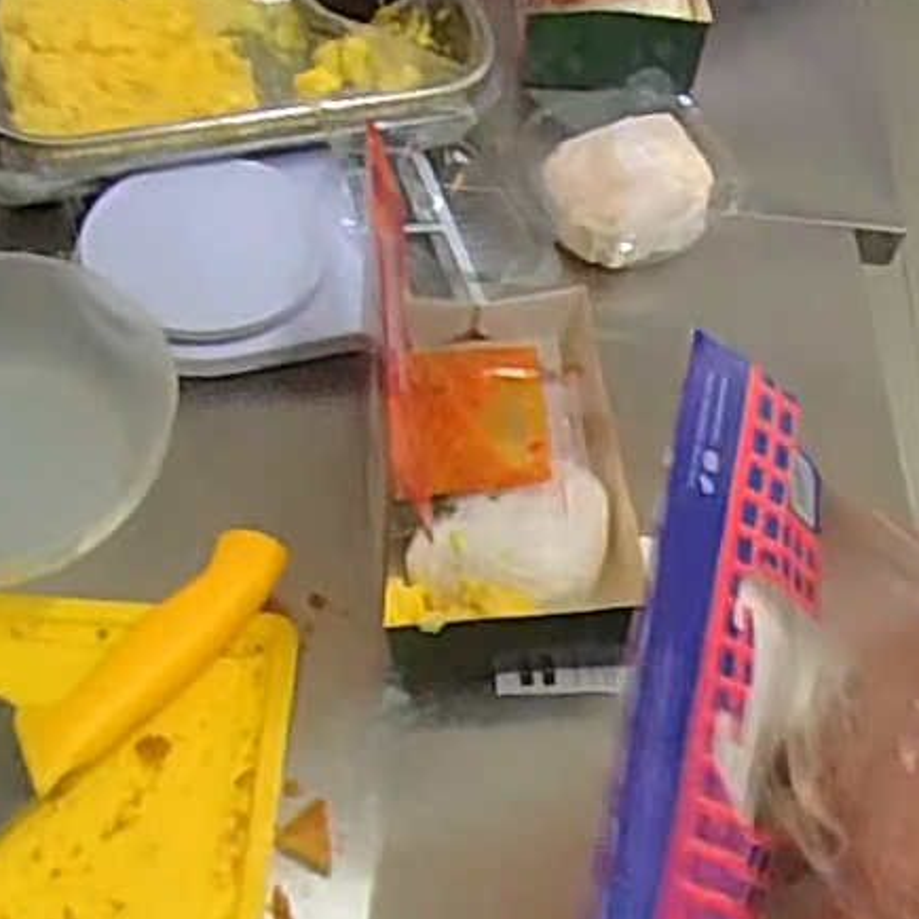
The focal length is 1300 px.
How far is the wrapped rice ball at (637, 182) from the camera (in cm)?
71.7
